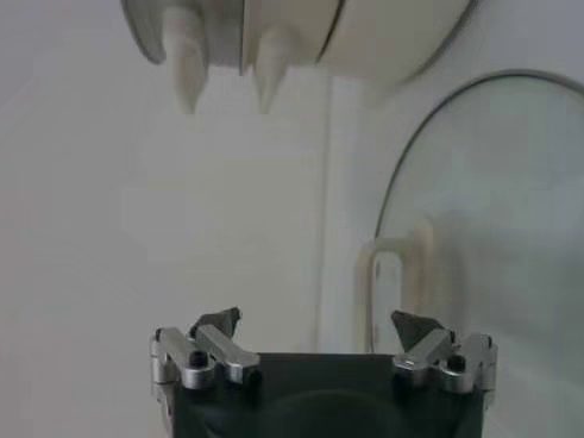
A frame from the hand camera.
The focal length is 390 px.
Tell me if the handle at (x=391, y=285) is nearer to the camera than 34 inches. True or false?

true

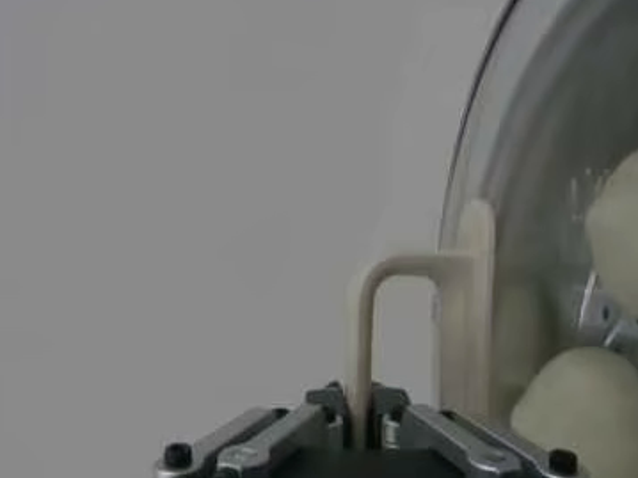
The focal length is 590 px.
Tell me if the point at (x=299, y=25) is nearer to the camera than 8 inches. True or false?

false

